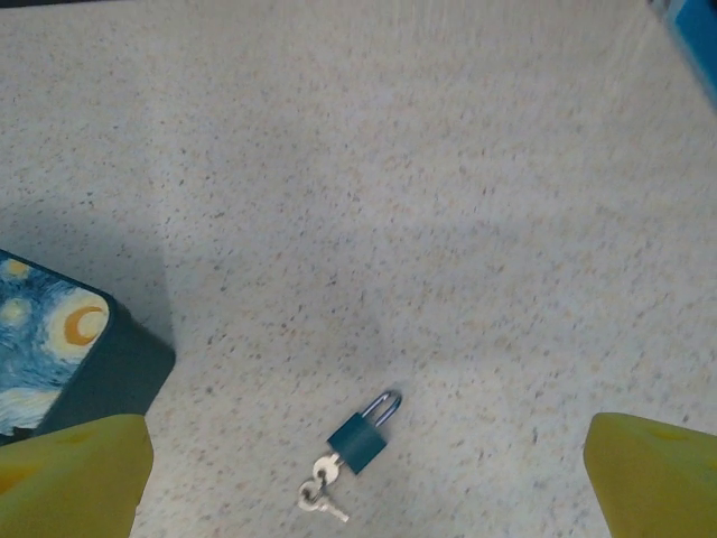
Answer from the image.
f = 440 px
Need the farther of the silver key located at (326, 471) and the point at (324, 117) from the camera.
The point at (324, 117)

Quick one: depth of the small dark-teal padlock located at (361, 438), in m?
0.238 m

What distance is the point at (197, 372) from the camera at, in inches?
10.6 in

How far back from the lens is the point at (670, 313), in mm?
276 mm

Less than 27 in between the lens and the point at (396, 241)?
Yep

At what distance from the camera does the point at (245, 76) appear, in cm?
39.1 cm

